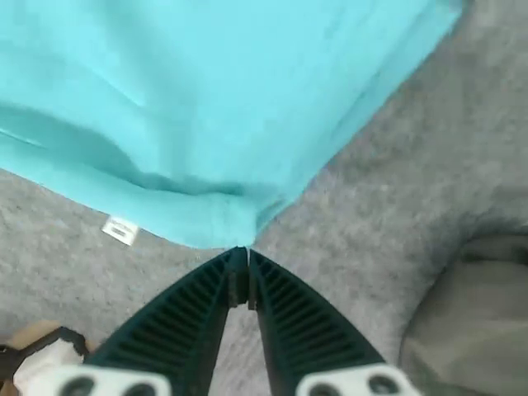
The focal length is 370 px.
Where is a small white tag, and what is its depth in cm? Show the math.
Pixel: (120, 230)
Endpoints: (105, 222), (135, 237)
Apparent size = √((135 − 105)² + (237 − 222)²) = 34 px
Real size ≈ 1.7 cm
Distance from the camera = focal length × real size ÷ apparent size = 370 × 1.7 ÷ 34 = 18.5 cm
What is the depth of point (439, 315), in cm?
16.9
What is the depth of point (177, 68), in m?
0.138
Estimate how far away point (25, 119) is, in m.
0.160
